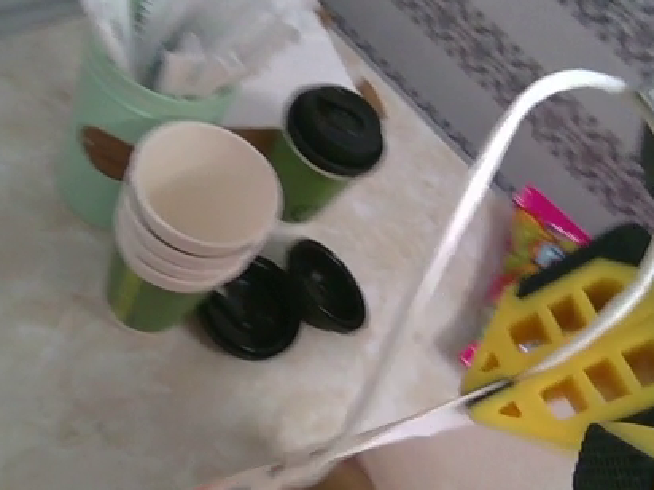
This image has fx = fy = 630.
Q1. In 'from the camera, the takeout coffee at (325, 145) is on the ___ of the stacked cups at (190, 217)', which option is incorrect, right or left?
A1. left

Q2. Imagine a barrier running down the right edge of the frame. Which would be nearer to it sideways, the takeout coffee at (325, 145) or the stacked cups at (190, 217)?
A2. the takeout coffee

